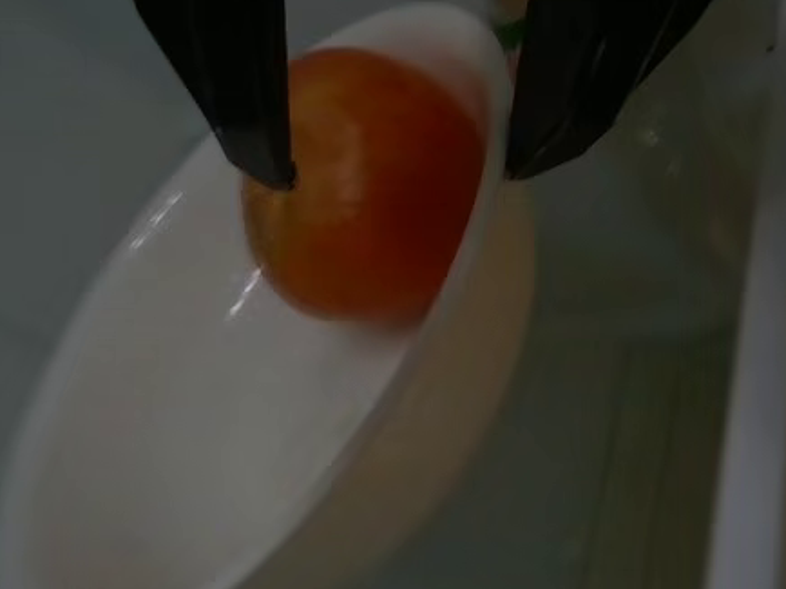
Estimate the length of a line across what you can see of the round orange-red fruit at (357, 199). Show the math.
Actual size ≈ 5.5 cm
Opposite edges: (320, 317), (403, 58)
Size in pixels = sqrt((403 - 320)^2 + (317 - 58)^2) = 272 px
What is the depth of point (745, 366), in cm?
9.5
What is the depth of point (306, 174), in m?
0.13
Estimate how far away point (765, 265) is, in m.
0.10
